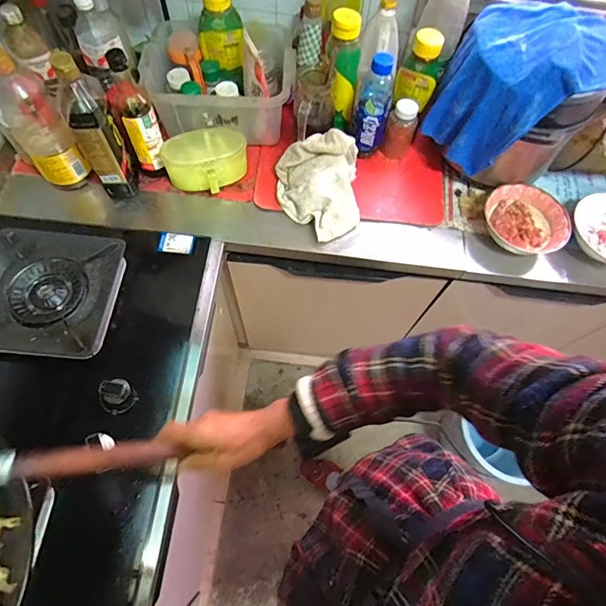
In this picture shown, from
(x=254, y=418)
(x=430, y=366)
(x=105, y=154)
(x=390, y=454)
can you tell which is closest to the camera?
(x=430, y=366)

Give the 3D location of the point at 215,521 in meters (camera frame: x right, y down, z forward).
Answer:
(-0.257, 0.645, 1.150)

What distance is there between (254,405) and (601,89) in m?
1.177

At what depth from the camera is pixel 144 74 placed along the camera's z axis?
0.792 m

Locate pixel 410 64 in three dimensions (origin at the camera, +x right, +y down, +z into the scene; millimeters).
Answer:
(206, -457, 780)

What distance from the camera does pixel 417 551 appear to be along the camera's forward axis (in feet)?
1.208

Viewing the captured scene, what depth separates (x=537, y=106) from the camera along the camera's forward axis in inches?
26.45

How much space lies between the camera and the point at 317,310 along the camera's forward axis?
1.364m

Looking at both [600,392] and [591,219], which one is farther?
[591,219]

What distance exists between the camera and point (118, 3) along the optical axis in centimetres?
92.7

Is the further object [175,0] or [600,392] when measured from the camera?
[175,0]

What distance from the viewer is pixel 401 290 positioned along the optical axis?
49.37 inches

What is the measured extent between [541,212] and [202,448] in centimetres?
78.9

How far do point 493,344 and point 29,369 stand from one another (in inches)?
32.71

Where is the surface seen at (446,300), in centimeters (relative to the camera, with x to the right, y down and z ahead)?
(46.2, -0.8, 127.6)

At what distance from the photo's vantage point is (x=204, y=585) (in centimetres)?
107.5

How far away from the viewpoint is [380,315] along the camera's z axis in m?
1.320

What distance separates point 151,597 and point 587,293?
936mm

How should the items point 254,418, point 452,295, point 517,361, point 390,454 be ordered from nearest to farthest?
1. point 517,361
2. point 254,418
3. point 390,454
4. point 452,295

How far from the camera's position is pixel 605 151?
0.762 metres

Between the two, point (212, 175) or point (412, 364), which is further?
point (212, 175)

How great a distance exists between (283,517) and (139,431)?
56.8 cm

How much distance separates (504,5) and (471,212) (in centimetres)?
36.1
